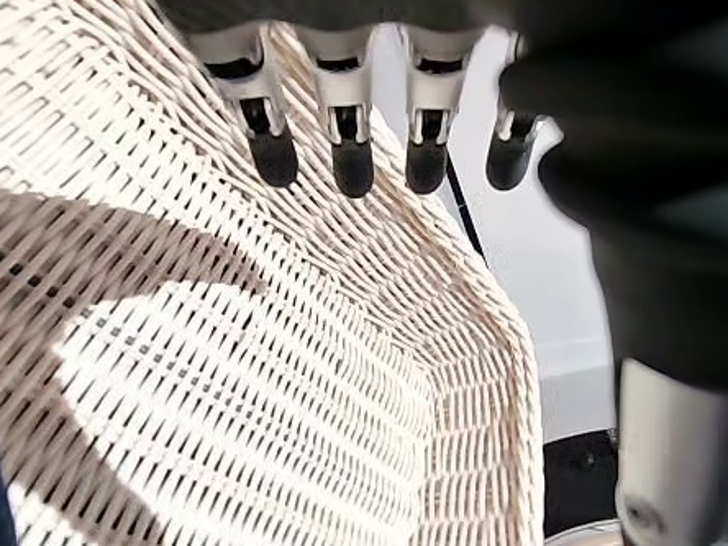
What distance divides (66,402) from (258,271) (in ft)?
0.31

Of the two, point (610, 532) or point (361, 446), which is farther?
point (610, 532)

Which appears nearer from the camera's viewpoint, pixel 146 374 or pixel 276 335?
pixel 146 374

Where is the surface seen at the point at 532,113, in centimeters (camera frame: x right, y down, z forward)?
(2.0, -1.9, 6.4)

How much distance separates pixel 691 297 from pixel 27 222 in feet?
0.56

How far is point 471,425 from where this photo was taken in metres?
0.29

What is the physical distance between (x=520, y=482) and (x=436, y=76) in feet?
0.72

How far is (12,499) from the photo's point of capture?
0.13 metres

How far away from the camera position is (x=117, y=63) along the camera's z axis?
19.6 cm

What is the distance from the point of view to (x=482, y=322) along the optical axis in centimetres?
29.1

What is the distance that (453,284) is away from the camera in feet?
0.89

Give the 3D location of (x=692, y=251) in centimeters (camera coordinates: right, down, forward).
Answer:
(3.4, -0.2, 5.4)

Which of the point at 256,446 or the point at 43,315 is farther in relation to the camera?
the point at 256,446

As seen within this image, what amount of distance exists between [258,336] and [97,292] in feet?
0.22

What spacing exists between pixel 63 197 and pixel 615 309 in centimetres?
16.6

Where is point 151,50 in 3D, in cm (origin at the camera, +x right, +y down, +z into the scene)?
(-7.7, -8.1, 19.8)

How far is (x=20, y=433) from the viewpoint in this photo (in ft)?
0.46

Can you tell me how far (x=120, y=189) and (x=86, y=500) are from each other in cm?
10.3

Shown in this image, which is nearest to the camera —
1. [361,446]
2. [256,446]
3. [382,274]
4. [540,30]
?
[540,30]

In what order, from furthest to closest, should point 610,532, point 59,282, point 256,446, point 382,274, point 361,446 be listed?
1. point 610,532
2. point 382,274
3. point 361,446
4. point 256,446
5. point 59,282

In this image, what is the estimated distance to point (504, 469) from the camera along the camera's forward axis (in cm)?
26.7

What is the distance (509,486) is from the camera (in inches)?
10.25

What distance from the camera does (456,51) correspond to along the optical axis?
99 millimetres
